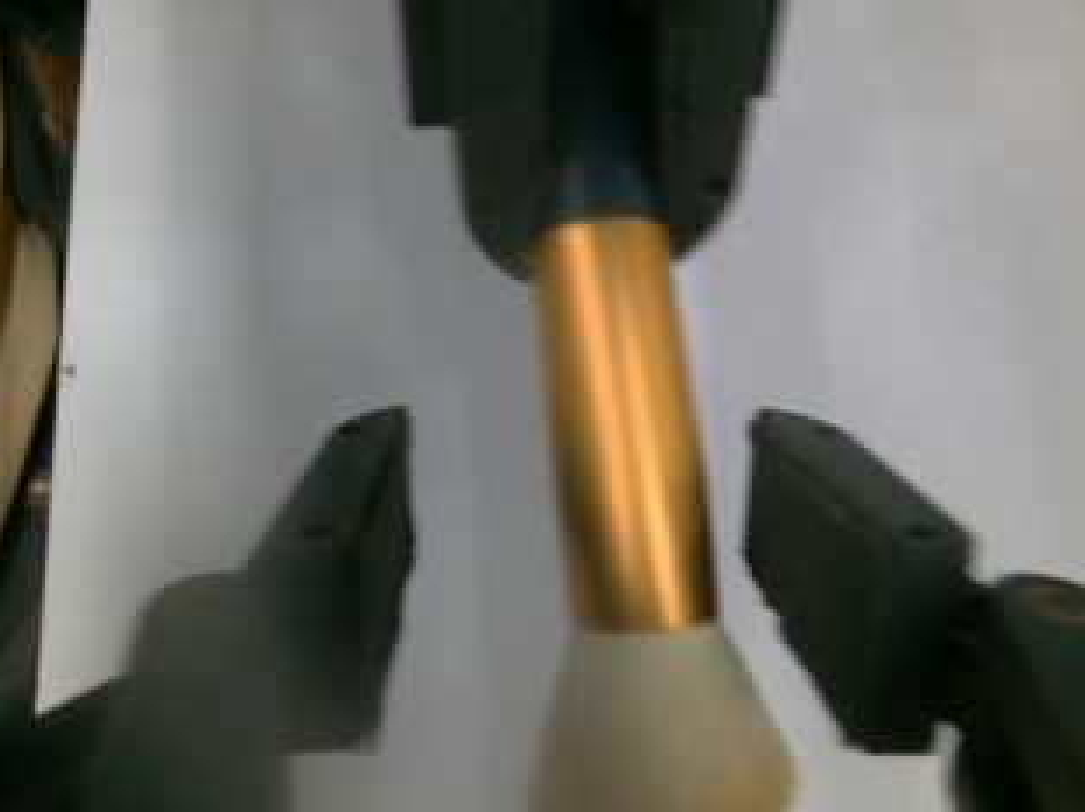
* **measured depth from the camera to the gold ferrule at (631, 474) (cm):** 8.5
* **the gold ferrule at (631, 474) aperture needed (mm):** 16
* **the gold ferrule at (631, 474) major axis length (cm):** 4.7
